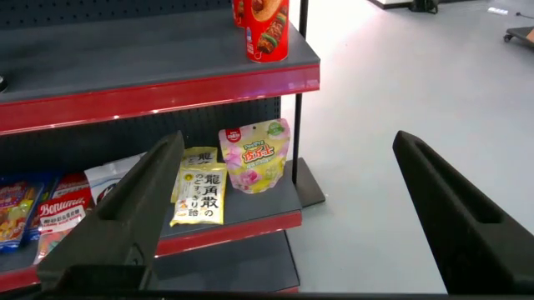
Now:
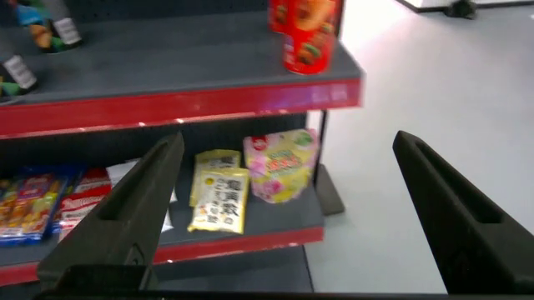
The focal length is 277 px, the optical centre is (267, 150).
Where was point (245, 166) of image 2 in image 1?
[222, 159]
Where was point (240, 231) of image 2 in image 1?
[220, 221]
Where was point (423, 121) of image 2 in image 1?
[394, 111]
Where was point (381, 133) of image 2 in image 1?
[357, 126]
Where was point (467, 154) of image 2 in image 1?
[436, 140]
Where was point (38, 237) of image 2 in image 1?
[16, 244]
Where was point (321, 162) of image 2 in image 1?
[299, 155]
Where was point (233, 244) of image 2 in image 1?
[214, 235]
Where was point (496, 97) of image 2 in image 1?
[459, 86]
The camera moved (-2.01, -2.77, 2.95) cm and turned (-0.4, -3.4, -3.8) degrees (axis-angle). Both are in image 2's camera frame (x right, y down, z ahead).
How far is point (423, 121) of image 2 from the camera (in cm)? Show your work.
In image 1: (394, 111)
Lens distortion: small
With the camera's turn undone = (394, 111) rotated by (0.4, 3.4, 3.8) degrees = (417, 117)
Shift in x = 417 - 423 = -6 px, too small to triangulate
Depth by eye ~ 180.9 cm
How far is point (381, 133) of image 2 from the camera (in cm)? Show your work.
In image 1: (357, 126)
Lens distortion: small
With the camera's turn undone = (357, 126) rotated by (0.4, 3.4, 3.8) degrees = (377, 130)
Shift in x = 377 - 381 = -4 px, too small to triangulate
Depth by eye ~ 169.5 cm
